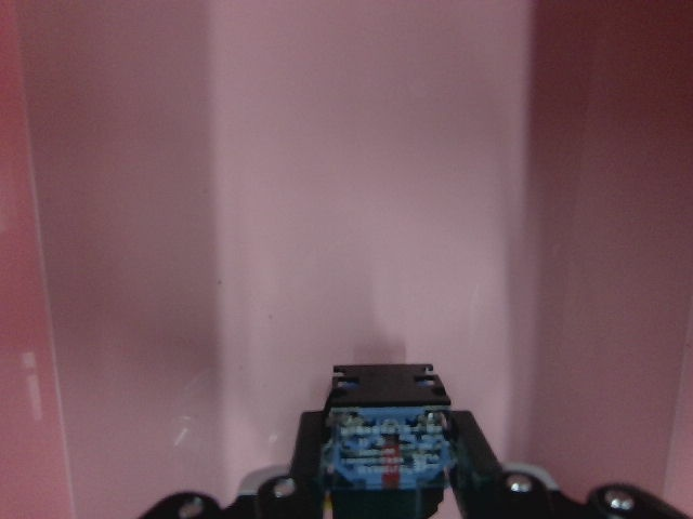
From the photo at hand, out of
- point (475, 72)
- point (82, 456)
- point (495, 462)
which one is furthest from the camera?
point (82, 456)

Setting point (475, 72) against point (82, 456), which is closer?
point (475, 72)

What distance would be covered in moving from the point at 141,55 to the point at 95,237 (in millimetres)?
57

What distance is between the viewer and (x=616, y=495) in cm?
10.3

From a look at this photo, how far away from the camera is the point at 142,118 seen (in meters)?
0.149

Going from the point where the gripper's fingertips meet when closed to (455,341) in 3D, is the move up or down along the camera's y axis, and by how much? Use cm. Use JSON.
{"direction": "up", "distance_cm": 3.2}

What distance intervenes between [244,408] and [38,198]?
0.092 metres

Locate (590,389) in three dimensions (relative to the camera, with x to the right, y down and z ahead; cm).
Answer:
(8.0, 4.3, 16.6)

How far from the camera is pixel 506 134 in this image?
150 mm

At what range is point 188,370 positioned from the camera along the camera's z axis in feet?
0.540

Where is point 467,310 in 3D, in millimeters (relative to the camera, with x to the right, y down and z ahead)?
(38, 16, 161)

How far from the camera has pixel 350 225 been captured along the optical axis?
0.511 ft

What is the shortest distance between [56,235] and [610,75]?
0.571 feet

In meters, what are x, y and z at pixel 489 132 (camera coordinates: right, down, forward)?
(0.043, -0.039, 0.150)

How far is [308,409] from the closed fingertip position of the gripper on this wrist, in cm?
2.8

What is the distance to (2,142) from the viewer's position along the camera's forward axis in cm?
15.2

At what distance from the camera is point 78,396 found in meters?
0.167

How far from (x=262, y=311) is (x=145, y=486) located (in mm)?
76

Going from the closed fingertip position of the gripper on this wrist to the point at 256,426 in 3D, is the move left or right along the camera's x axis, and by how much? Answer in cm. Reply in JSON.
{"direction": "left", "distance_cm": 4.3}

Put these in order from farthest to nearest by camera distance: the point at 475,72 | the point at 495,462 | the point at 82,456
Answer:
1. the point at 82,456
2. the point at 475,72
3. the point at 495,462

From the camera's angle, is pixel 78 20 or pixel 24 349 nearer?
pixel 78 20

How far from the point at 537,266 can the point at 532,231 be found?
11 millimetres

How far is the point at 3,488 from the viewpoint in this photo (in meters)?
0.175

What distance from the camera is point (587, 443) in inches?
6.69

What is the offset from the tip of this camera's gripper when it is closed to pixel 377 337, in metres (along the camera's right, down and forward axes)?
(-0.003, -0.033, 0.002)

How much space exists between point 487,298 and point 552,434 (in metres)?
0.053

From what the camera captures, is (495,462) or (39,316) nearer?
(495,462)
